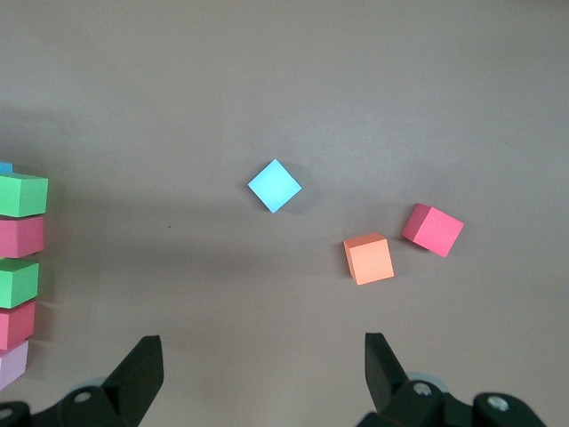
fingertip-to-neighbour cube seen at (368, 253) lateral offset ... right by 14.2 cm
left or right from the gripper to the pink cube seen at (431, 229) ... right
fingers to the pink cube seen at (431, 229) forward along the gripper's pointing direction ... 37.5 cm
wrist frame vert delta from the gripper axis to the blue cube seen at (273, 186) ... up by 6.1 cm
